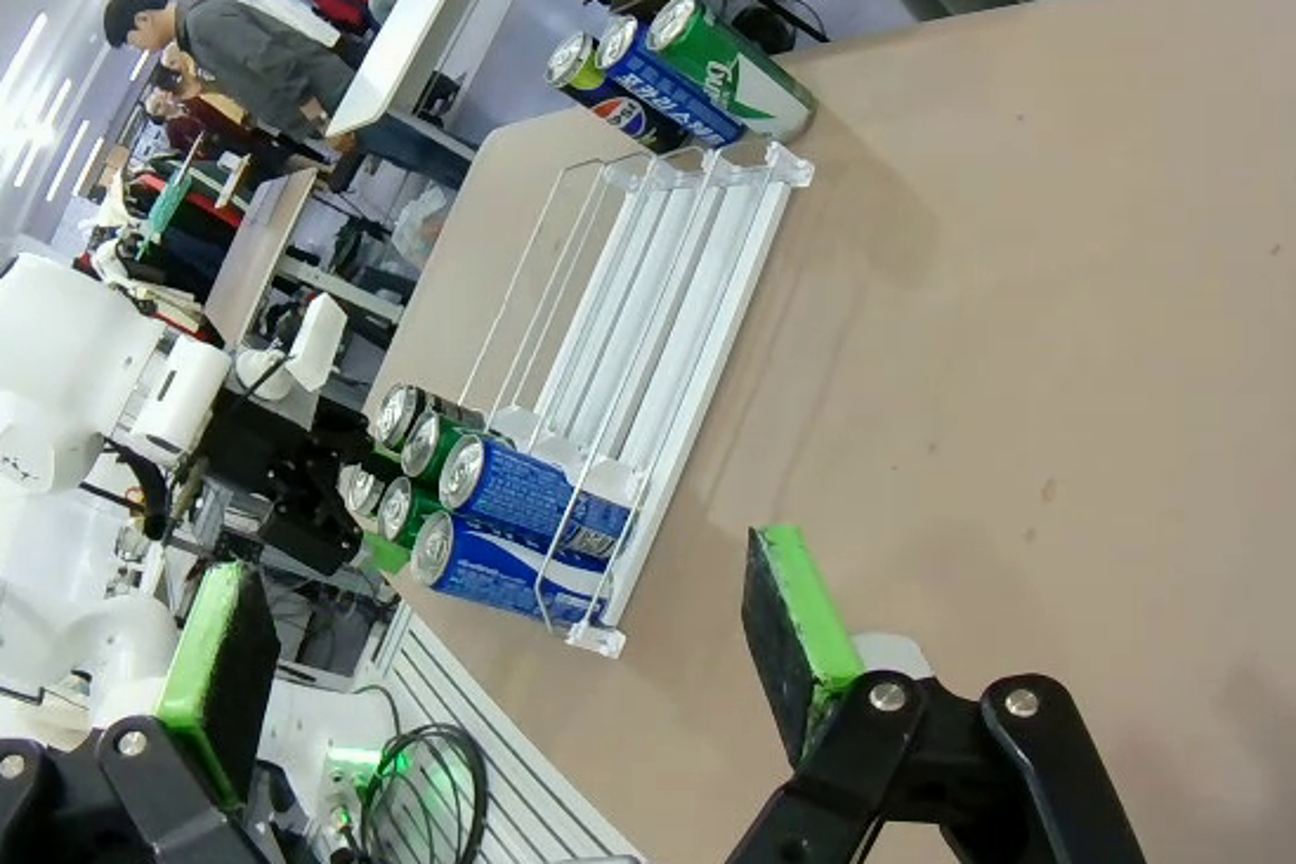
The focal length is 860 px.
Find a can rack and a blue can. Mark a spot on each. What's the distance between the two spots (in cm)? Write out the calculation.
Can rack: pixel (688, 218), depth ≈ 69.5 cm
Blue can: pixel (624, 57), depth ≈ 63.8 cm
Offset across the image ≈ 13.1 cm
Depth offset = 69.5 − 63.8 = 5.7 cm
Total distance = √(offset across the image² + depth offset²) = √(13.1² + 5.7²) = 14.3 cm
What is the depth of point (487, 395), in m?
0.882
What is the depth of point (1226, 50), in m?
0.334
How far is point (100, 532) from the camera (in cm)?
262.5
